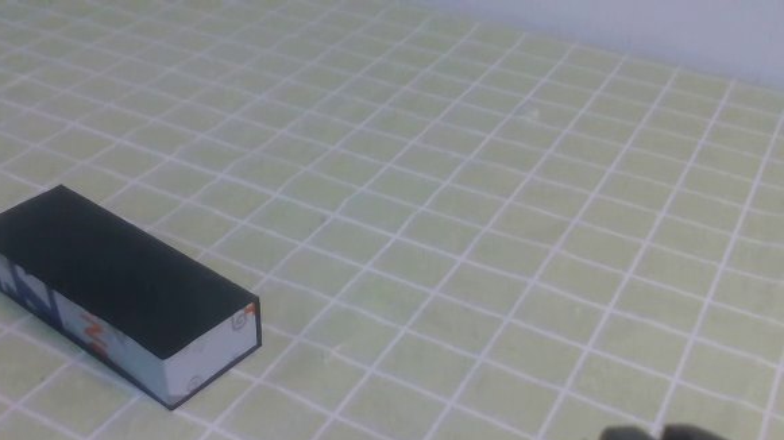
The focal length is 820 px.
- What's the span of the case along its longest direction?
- Around 16.8 cm.
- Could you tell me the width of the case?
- Around 7.5 cm.
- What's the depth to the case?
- Around 45.3 cm.
